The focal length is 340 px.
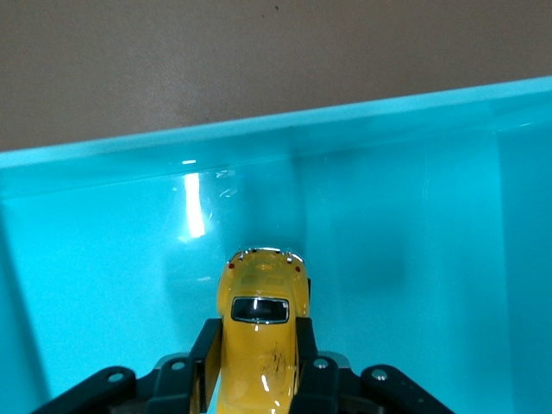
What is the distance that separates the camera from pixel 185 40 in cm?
18.2

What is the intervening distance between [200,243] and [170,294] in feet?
0.120

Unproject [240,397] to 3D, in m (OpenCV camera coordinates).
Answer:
(-0.017, 0.082, 0.146)

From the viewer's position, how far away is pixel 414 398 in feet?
0.317

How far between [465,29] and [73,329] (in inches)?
11.40

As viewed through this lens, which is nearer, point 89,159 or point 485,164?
point 89,159

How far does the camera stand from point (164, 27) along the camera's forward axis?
0.590 feet

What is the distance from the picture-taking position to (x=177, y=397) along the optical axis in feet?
0.304

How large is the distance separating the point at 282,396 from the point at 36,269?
15.3cm

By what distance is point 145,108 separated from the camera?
0.601ft

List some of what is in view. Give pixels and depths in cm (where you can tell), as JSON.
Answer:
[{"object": "yellow beetle car", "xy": [258, 333], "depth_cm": 14.6}, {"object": "teal bin", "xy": [389, 129]}]

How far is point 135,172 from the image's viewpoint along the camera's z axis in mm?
159

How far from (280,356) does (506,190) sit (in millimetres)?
166

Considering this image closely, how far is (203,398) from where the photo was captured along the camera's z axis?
12.5cm

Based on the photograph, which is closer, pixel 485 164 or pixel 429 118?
pixel 429 118

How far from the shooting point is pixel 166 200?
188 mm

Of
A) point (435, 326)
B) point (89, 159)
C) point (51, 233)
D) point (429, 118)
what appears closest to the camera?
point (89, 159)

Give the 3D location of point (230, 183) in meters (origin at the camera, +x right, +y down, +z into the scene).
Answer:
(-0.027, -0.016, 0.189)
